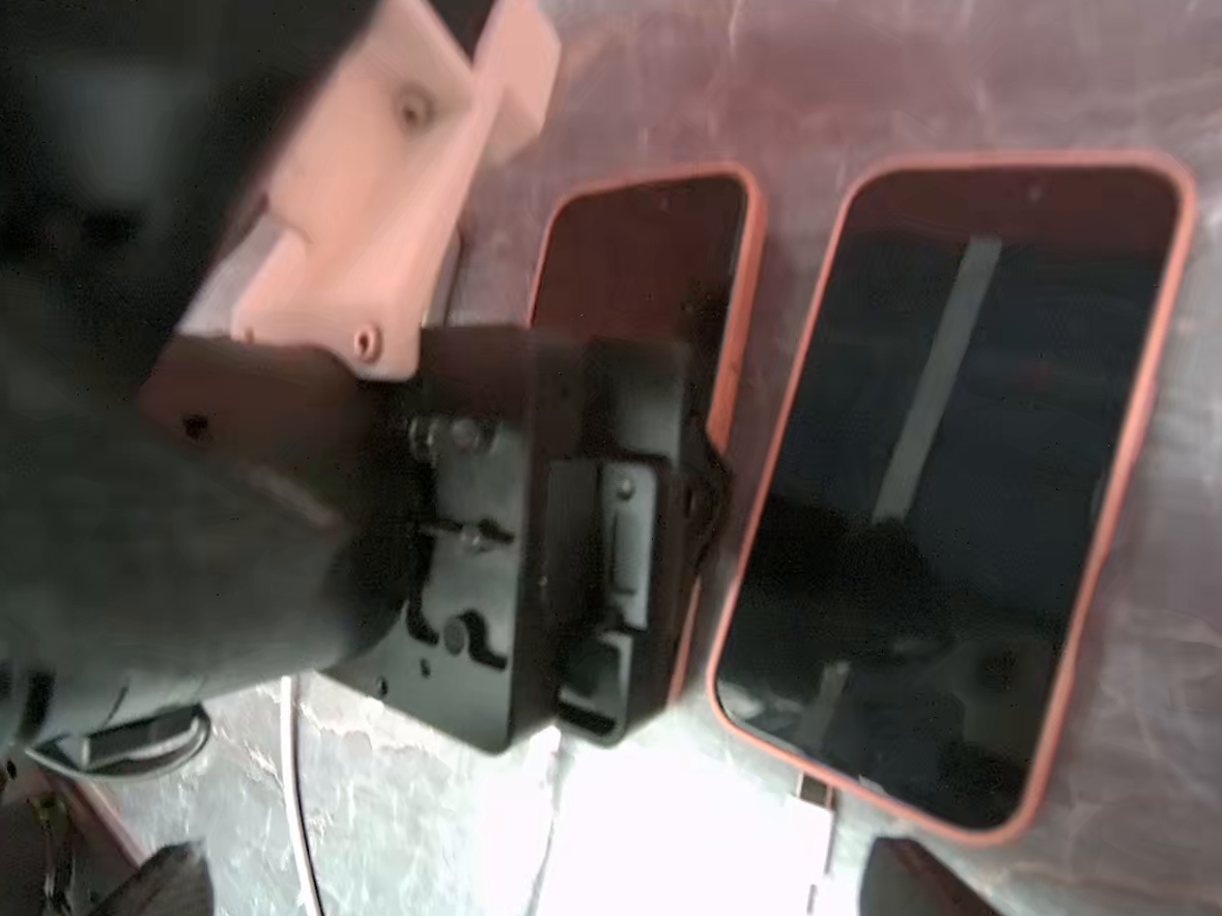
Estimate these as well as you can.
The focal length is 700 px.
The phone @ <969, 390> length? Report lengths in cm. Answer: 15.2cm.
